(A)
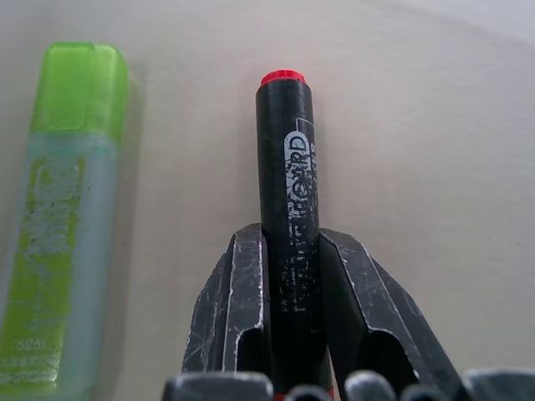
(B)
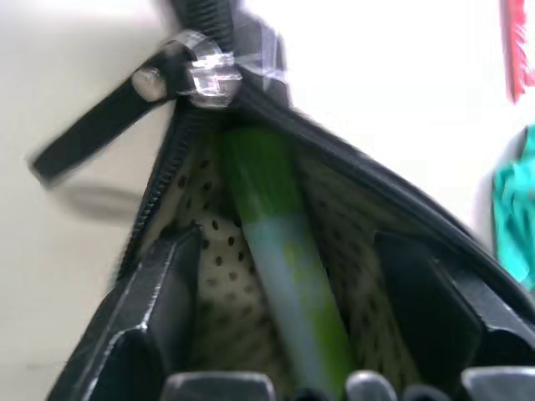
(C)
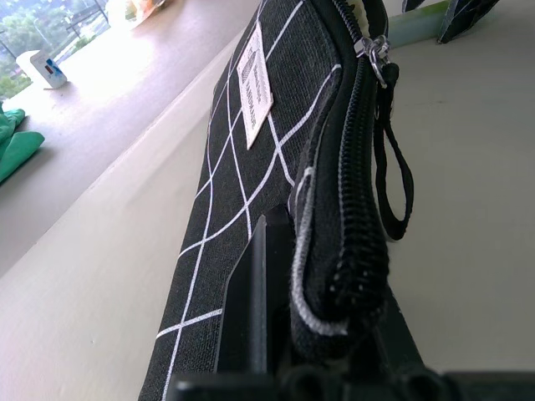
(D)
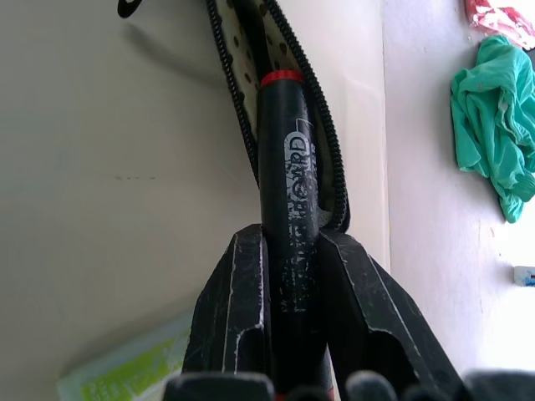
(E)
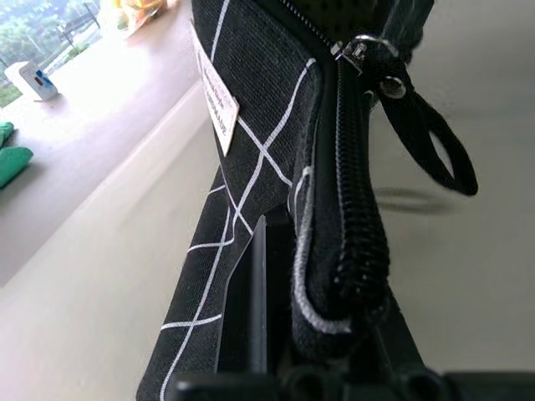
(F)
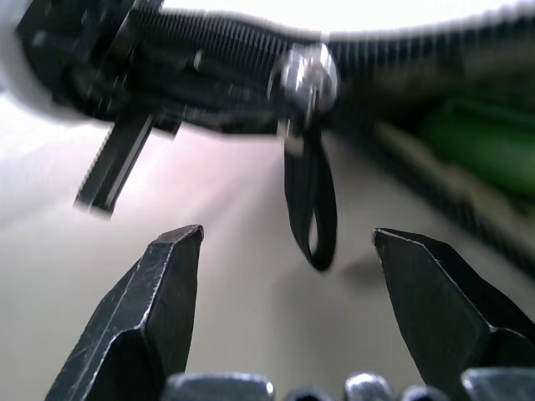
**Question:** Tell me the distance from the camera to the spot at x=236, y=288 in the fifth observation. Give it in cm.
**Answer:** about 7.0 cm

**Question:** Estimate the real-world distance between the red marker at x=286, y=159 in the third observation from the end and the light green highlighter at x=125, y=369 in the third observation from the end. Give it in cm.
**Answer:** about 10.1 cm

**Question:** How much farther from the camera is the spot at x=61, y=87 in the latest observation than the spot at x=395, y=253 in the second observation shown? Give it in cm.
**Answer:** 2.7 cm

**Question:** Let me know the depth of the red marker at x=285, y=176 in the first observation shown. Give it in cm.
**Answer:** about 9.1 cm

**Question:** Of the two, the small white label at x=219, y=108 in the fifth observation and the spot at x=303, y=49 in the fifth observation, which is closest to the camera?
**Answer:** the spot at x=303, y=49 in the fifth observation

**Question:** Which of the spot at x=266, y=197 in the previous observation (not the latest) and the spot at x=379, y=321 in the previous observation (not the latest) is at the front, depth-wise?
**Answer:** the spot at x=379, y=321 in the previous observation (not the latest)

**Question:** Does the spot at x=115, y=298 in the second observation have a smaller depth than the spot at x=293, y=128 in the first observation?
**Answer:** yes

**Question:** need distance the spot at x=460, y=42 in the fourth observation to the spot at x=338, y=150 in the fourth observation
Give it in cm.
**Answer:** about 40.7 cm

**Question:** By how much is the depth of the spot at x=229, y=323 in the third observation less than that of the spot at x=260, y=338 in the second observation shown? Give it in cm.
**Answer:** 5.9 cm

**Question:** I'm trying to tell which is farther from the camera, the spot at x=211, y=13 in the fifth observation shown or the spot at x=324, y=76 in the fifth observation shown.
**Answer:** the spot at x=211, y=13 in the fifth observation shown

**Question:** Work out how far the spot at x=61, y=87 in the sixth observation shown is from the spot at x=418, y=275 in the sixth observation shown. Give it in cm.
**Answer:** about 12.5 cm

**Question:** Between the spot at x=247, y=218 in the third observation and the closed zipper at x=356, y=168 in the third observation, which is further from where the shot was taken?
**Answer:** the spot at x=247, y=218 in the third observation

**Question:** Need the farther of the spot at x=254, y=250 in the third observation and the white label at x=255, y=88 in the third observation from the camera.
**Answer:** the white label at x=255, y=88 in the third observation

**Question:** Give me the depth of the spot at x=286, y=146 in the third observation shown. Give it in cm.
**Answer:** about 10.4 cm

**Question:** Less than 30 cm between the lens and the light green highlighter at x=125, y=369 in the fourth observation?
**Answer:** yes

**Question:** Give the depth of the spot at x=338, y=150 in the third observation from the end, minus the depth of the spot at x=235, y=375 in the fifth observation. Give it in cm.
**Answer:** 6.7 cm

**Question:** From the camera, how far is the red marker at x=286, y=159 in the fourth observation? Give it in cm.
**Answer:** about 9.9 cm

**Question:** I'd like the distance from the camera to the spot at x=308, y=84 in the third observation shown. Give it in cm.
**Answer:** about 9.6 cm

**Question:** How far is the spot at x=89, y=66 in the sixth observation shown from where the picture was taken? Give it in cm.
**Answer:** about 10.6 cm

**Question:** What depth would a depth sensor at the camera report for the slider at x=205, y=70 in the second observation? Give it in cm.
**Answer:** about 7.1 cm

